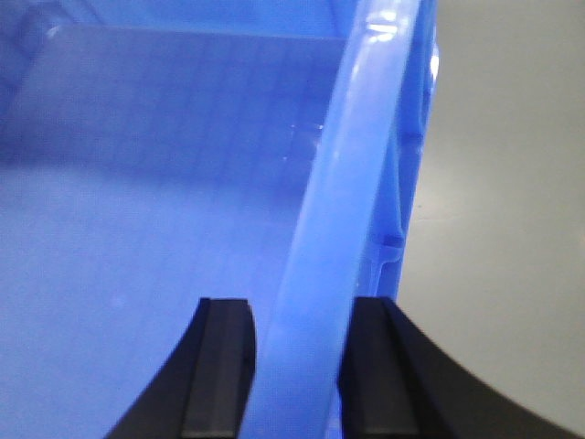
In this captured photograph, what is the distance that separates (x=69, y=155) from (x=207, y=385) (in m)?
0.297

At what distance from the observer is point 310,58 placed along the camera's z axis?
315 millimetres

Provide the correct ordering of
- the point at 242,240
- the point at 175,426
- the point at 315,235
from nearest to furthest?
the point at 175,426 < the point at 315,235 < the point at 242,240

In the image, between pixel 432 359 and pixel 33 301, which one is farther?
pixel 33 301

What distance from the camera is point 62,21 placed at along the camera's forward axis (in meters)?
0.356

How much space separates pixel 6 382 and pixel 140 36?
246 mm

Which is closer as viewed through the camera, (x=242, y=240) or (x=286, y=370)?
(x=286, y=370)

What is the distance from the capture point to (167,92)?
1.106 ft

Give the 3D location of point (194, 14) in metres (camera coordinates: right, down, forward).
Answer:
(-0.070, -0.137, 0.327)

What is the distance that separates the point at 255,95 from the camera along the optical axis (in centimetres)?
31.5

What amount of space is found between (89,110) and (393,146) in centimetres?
27.6

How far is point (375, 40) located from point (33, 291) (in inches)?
10.76

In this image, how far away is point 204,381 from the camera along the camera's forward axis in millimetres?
80

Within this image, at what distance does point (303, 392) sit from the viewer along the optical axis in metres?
0.095

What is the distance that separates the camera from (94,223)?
0.304 meters

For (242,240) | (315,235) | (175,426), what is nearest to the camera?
(175,426)

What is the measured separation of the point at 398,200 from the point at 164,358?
0.569ft

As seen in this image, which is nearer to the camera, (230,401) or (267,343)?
(230,401)

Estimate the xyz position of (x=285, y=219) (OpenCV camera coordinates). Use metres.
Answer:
(-0.004, 0.010, 0.301)

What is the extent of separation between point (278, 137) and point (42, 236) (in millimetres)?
173

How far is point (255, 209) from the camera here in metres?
0.288

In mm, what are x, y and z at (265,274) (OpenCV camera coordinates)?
(-16, 44, 281)

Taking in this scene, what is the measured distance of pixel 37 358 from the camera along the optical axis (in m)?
0.280
